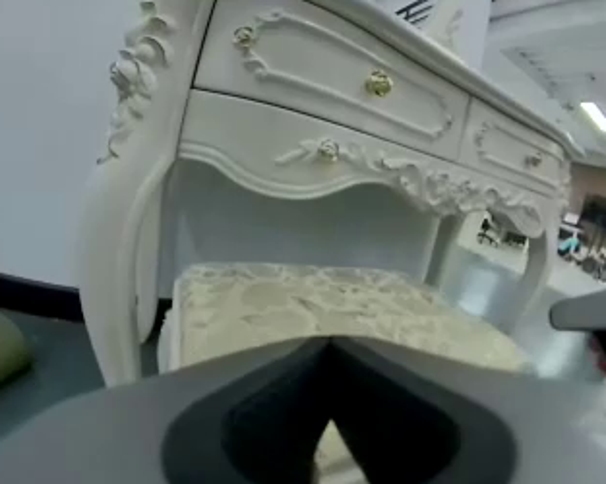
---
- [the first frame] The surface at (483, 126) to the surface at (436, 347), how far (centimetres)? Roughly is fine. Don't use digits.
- thirty-seven centimetres
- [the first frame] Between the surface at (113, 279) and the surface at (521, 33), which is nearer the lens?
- the surface at (113, 279)
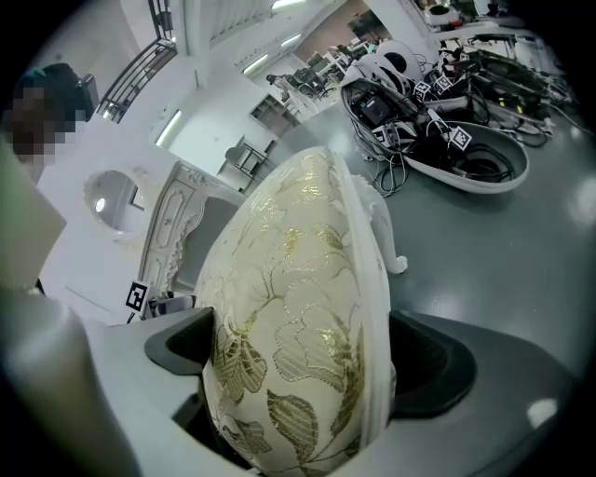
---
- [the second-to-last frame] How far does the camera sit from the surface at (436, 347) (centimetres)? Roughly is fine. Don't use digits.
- twenty-five centimetres
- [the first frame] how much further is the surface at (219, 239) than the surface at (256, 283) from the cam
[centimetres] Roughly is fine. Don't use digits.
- forty-five centimetres
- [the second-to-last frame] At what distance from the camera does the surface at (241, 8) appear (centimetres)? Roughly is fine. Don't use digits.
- twenty-three centimetres
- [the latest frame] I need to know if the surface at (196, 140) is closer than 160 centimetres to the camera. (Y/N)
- N
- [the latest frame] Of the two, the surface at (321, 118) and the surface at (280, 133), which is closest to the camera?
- the surface at (321, 118)
